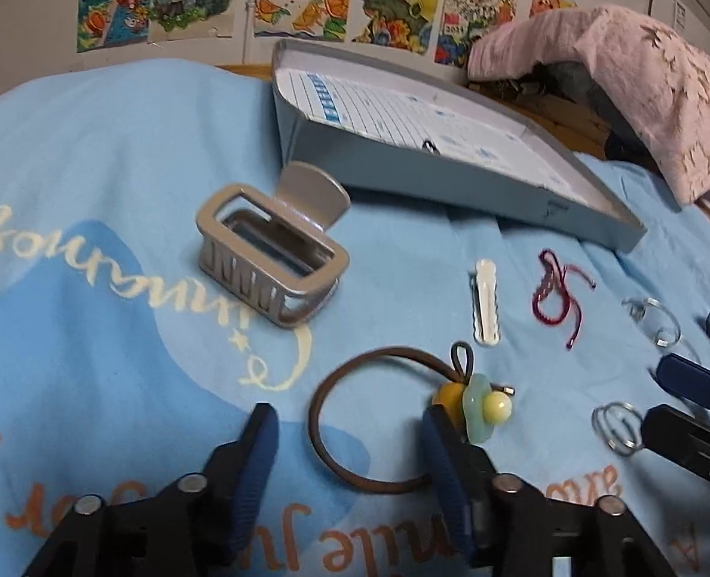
point (445, 21) depth value ... 887 millimetres
the blue bedsheet at (57, 173) depth value ... 128 millimetres
point (316, 496) depth value ... 95 millimetres
point (205, 135) depth value ... 194 millimetres
point (577, 486) depth value ... 101 millimetres
point (411, 70) depth value ... 372 millimetres
depth separation point (102, 464) to point (118, 95) ... 116 millimetres
estimated 3D distance, the blue bedsheet at (57, 173) to point (102, 464) ... 140 millimetres
